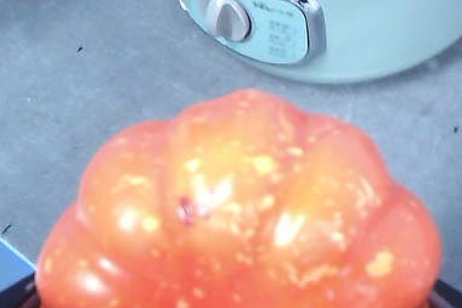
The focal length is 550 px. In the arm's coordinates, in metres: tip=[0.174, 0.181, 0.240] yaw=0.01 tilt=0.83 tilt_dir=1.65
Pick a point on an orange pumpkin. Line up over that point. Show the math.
Orange pumpkin: at (241, 272)
Where the gripper would land: (231, 278)
Offset right in the picture ≈ 0.005 m
Offset up in the picture ≈ -0.010 m
Picture right, in the arm's axes = (cos(yaw), sin(yaw)) = (cos(0.01), sin(0.01)) = (1.000, 0.010)
Picture up, in the arm's axes = (-sin(yaw), cos(yaw)) = (-0.010, 1.000)
Move = offset right · picture right + offset up · picture up = 0.005 · (1.000, 0.010) + (-0.010) · (-0.010, 1.000) = (0.005, -0.010) m
Goal = tip + move = (0.174, 0.181) + (0.005, -0.010) = (0.179, 0.171) m
Distance to move = √(0.005² + (-0.010)²) = 0.011 m
Lined up before moving (within 0.02 m)? 0.011 < 0.02, so yes
